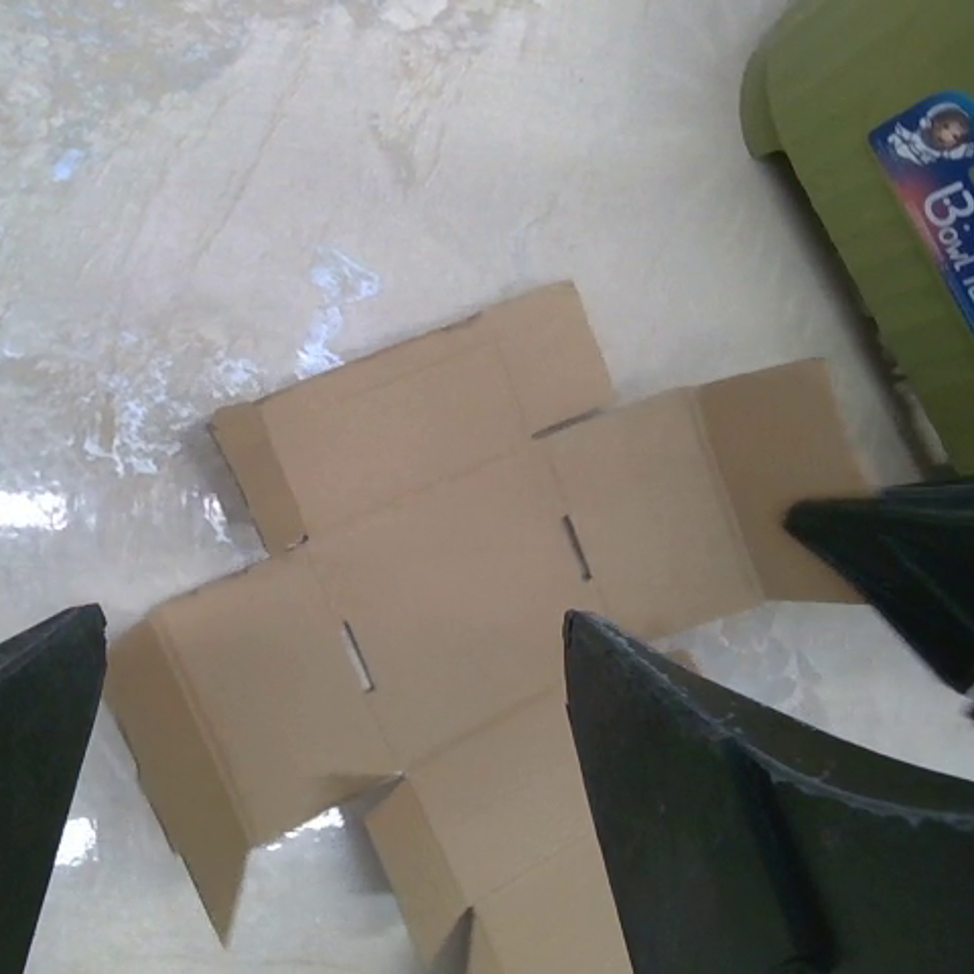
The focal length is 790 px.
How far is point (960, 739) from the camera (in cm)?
39.8
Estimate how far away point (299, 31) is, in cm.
32.6
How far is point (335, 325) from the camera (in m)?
0.322
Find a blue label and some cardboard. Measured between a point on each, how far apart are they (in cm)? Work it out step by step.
Blue label: pixel (926, 147), depth ~ 30.5 cm
Cardboard: pixel (435, 506), depth ~ 31.7 cm
Gap across the image ~ 23.7 cm
Depth gap = 31.7 - 30.5 = 1.2 cm
Total distance = sqrt(gap across the image**2 + depth gap**2) = sqrt(23.7**2 + 1.2**2) = 23.7 cm
